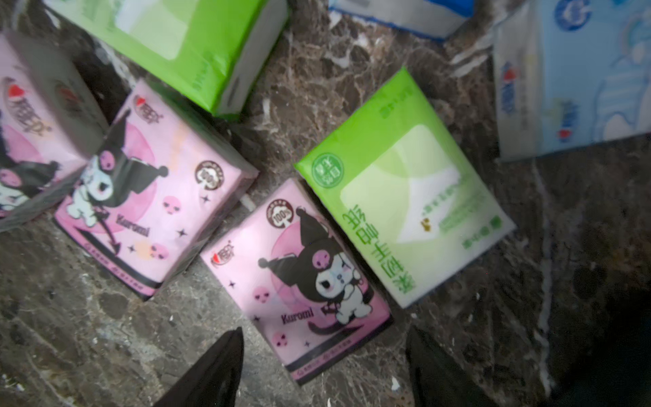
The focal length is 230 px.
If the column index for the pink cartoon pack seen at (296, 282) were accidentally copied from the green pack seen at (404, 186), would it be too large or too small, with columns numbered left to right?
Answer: Too large
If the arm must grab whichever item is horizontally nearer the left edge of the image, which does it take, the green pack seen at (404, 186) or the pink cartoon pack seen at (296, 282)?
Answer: The pink cartoon pack
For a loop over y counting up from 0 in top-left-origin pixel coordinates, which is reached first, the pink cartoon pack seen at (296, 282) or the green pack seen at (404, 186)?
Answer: The green pack
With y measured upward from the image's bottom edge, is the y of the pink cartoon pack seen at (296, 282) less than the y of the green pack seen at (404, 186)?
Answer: Yes
